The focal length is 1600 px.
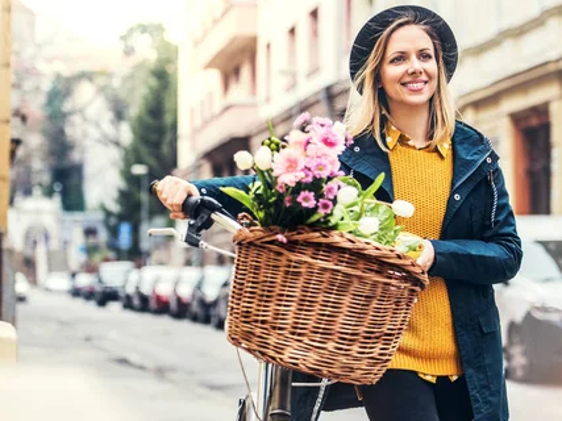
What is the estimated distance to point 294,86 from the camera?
32037 millimetres

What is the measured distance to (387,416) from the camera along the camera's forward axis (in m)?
3.73

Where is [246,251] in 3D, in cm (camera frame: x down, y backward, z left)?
(9, -357, 8)

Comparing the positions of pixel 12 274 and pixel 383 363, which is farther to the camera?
pixel 12 274

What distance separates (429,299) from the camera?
152 inches

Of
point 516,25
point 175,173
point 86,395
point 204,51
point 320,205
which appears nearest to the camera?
point 320,205

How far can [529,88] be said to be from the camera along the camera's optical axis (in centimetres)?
2332

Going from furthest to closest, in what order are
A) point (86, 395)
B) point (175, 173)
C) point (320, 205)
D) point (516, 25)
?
point (175, 173) → point (516, 25) → point (86, 395) → point (320, 205)

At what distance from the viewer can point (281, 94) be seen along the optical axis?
33.3 meters

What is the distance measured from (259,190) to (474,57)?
2163 cm

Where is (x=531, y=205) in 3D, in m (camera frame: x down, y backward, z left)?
(-0.07, -23.59, -3.70)

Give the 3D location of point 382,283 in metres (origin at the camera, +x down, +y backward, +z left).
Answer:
(0.16, -3.47, -0.22)

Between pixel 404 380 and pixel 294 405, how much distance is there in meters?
0.30

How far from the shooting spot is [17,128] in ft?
62.1

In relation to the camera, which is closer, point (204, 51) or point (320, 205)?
point (320, 205)

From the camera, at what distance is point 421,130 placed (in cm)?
405

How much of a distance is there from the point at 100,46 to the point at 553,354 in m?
61.3

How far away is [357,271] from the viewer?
3.45 metres

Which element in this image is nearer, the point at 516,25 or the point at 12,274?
the point at 12,274

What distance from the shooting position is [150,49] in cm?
7558

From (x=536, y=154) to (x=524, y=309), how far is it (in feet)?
30.5

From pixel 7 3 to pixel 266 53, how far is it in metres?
24.8

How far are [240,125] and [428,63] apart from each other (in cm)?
3277
